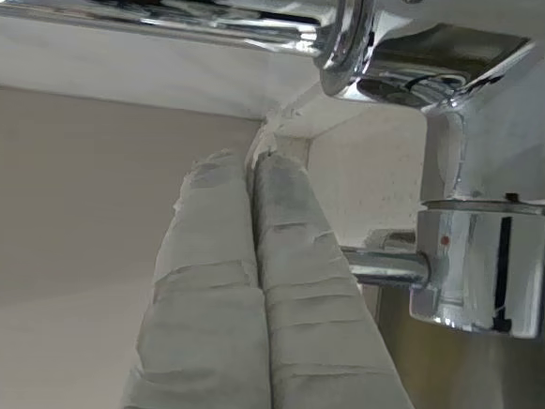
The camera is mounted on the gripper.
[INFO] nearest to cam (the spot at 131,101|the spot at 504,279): The spot at 504,279
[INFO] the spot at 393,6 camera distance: 5.9 inches
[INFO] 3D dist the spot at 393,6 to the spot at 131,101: 17.2 inches
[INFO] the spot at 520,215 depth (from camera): 6.3 inches
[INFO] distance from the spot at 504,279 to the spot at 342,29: 2.9 inches
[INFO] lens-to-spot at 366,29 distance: 6.1 inches
